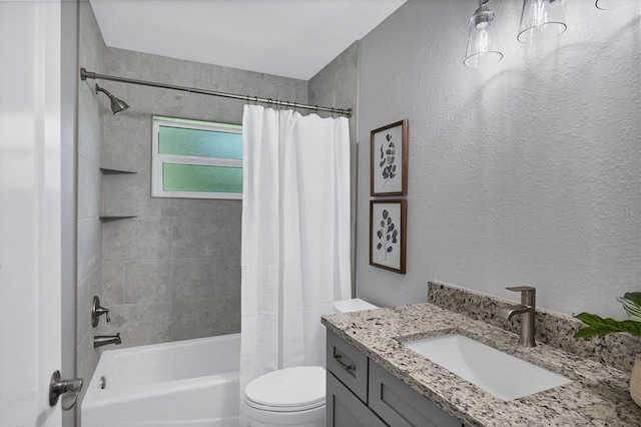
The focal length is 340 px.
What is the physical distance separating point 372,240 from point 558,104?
3.97ft

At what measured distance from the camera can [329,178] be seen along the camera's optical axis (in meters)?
2.21

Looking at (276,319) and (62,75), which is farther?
(276,319)

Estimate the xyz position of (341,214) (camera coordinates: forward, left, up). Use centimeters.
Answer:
(222, -14, 0)

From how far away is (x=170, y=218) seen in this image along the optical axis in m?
2.59

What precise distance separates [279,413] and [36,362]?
1.21m

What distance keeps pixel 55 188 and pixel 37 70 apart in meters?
0.23

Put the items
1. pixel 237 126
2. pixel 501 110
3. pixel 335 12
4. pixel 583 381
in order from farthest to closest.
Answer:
1. pixel 237 126
2. pixel 335 12
3. pixel 501 110
4. pixel 583 381

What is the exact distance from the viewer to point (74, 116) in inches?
63.2

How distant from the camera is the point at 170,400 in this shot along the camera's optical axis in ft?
6.13

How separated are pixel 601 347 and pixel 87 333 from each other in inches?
91.0

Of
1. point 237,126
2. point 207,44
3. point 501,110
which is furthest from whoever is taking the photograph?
point 237,126

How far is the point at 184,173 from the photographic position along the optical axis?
2.67 metres

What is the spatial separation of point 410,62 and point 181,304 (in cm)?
233

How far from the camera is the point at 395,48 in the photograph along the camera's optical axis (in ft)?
6.34

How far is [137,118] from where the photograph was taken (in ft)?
8.09

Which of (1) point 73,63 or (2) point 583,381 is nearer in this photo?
(2) point 583,381

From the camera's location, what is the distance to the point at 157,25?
6.97ft

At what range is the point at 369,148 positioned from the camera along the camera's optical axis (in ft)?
7.14

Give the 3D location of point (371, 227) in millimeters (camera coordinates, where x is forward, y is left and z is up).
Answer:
(2107, -317, -85)

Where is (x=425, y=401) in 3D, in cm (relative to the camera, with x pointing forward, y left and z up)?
(90, -28, -51)

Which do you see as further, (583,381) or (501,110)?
(501,110)

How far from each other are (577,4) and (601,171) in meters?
0.55
